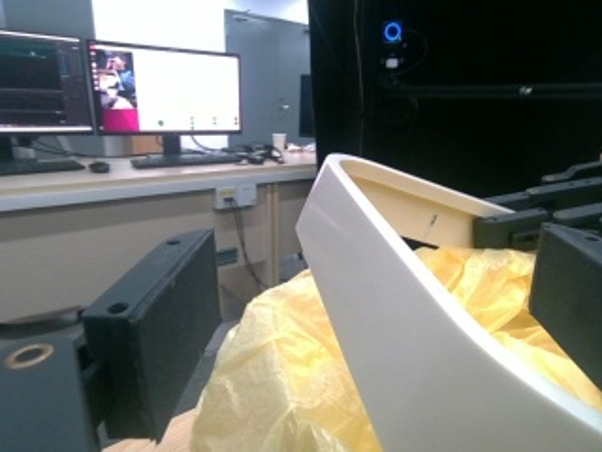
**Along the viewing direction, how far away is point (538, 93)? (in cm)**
101.2 centimeters

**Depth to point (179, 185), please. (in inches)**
58.1 inches

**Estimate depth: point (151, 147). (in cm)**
196.2 centimeters

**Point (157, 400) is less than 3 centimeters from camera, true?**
no

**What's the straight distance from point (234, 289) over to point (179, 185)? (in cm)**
77.0 centimeters

